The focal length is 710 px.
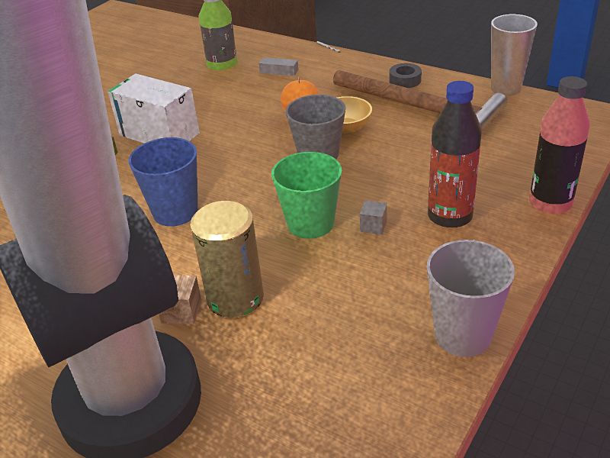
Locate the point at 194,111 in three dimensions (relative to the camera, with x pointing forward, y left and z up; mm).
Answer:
(1091, 170, 180)

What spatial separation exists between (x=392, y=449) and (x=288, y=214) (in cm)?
33.1

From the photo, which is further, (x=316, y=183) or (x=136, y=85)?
(x=136, y=85)

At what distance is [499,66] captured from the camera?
1117 millimetres

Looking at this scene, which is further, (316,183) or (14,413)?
(316,183)

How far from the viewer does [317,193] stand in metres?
0.846

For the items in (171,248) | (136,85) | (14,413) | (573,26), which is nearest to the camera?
(14,413)

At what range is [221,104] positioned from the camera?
3.897 feet

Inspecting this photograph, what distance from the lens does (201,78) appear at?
4.151 feet

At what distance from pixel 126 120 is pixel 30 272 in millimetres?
587

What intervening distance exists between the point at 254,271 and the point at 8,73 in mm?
422

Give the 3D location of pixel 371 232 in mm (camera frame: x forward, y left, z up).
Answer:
(903, -84, -4)

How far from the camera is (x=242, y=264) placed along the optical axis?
0.756 meters

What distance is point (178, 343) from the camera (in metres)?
0.734

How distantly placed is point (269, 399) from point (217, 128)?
1.766 ft

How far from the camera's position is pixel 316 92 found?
3.632 ft

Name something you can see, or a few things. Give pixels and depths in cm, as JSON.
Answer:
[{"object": "cup", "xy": [310, 205], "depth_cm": 85.9}, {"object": "bottle", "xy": [454, 159], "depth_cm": 83.7}, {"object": "block", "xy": [185, 303], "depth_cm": 78.1}]

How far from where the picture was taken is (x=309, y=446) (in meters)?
0.670
